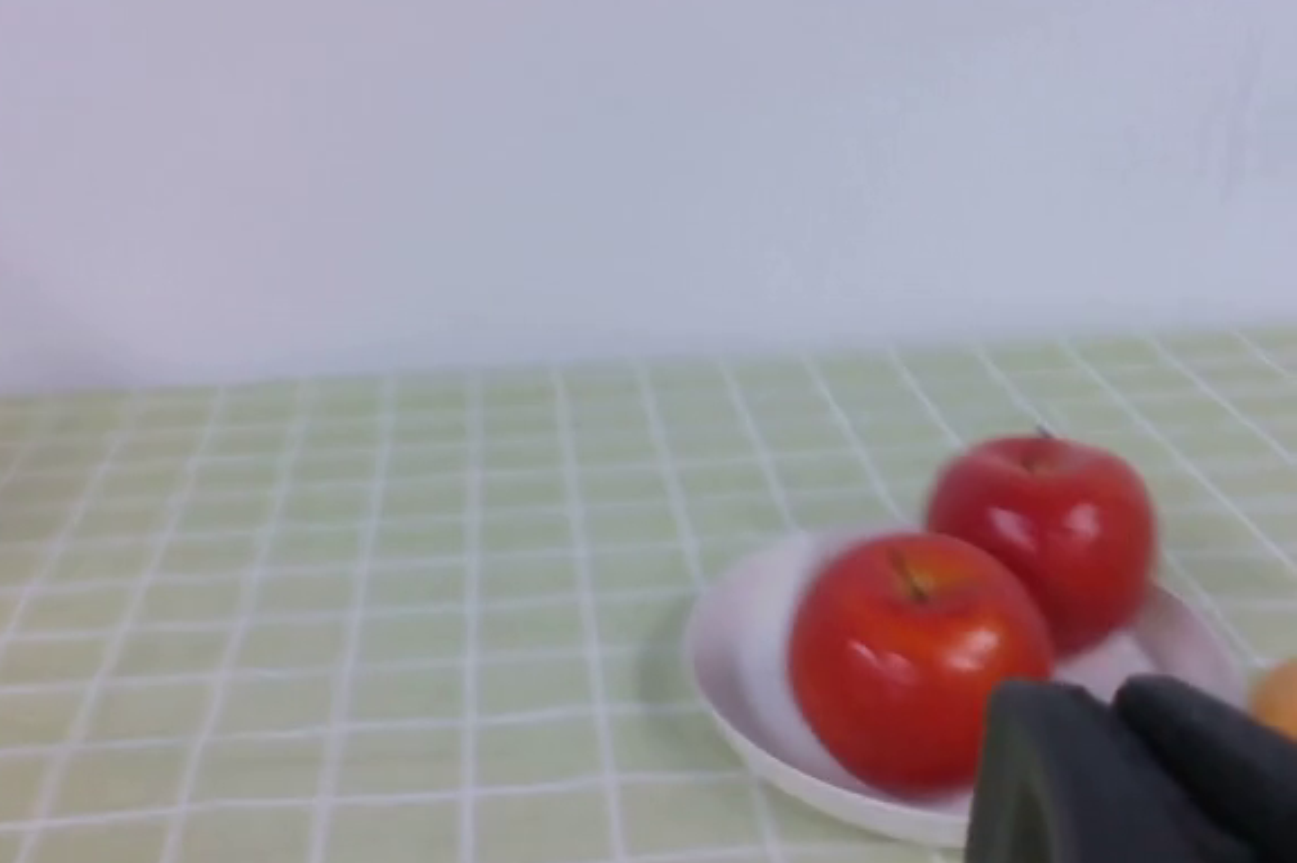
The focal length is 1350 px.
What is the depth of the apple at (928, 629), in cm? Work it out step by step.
Physical size ≈ 7.9 cm
Endpoints: (833, 757), (986, 554)
Size in the image = √((986 - 833)² + (757 - 554)²) = 254 px
Distance = focal length × physical size / size in the image = 1350 × 7.9 / 254 = 42.0 cm
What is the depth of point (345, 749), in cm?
46.6
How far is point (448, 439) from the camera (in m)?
0.690
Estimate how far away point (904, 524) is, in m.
0.582
